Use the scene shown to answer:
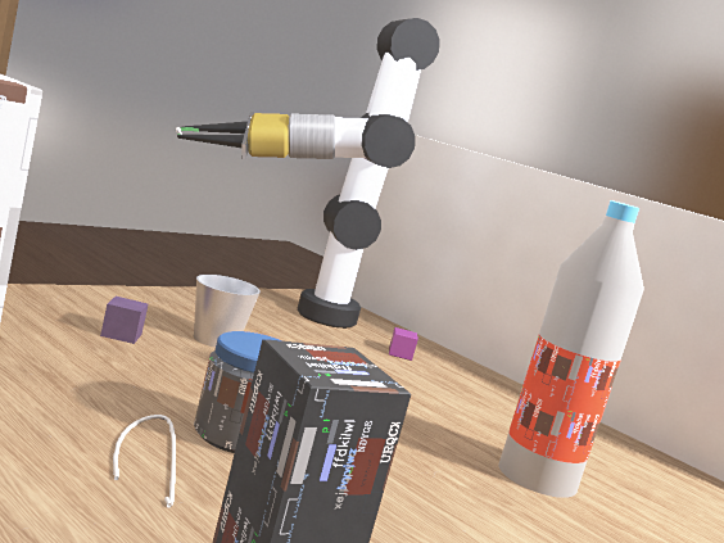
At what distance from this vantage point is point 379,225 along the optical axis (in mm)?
1293

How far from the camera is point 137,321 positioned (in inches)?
39.34

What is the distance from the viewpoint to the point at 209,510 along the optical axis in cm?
67.5

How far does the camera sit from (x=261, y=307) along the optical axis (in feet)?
4.317

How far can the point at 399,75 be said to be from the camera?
1.232 m

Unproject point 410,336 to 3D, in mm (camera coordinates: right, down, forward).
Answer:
(71, 96, 1234)

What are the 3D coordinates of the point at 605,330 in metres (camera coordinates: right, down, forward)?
(0.245, 0.059, 0.848)

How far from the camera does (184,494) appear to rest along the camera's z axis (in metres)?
0.688

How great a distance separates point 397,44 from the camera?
1230 mm

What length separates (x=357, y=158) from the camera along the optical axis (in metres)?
1.287

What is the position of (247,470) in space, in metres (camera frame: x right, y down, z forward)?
(-0.067, 0.116, 0.491)

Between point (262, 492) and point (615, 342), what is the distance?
0.500m

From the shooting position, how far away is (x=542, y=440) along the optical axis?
87.5cm
